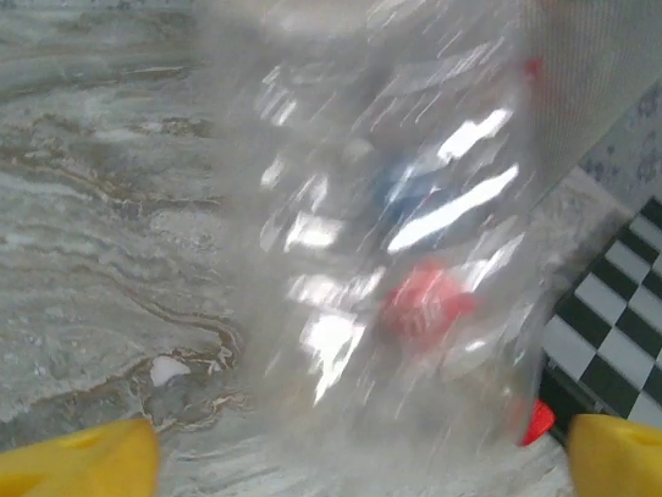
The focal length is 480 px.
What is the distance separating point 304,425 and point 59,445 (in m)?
0.223

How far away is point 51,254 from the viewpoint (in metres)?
0.317

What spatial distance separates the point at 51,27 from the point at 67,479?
533 mm

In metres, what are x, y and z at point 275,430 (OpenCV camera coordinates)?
(-0.033, 0.108, 0.281)

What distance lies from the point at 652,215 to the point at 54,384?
0.578 metres

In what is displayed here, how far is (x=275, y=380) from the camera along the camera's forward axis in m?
0.302

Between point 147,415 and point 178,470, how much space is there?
0.036m

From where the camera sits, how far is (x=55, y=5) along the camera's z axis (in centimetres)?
50.8

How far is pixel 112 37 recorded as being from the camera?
19.70 inches

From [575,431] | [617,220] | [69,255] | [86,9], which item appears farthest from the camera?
[617,220]

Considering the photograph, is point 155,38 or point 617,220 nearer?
point 155,38

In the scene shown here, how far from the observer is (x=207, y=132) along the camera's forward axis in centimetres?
44.5

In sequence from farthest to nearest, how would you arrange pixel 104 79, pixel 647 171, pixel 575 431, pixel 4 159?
pixel 647 171 → pixel 104 79 → pixel 4 159 → pixel 575 431

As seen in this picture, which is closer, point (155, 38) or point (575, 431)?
point (575, 431)

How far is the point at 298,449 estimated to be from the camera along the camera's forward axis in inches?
10.93

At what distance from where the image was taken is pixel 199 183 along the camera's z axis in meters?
0.399

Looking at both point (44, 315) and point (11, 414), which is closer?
point (11, 414)

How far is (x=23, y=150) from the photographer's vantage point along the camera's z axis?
36.7cm

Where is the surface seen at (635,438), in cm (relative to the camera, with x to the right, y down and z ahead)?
(5.0, 3.1, 7.4)

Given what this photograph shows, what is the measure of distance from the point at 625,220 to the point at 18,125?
0.640 meters

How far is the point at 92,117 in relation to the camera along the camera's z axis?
0.413 meters

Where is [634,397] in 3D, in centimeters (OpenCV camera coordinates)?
(21.7, 10.7, 32.6)

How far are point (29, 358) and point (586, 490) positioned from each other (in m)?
0.284
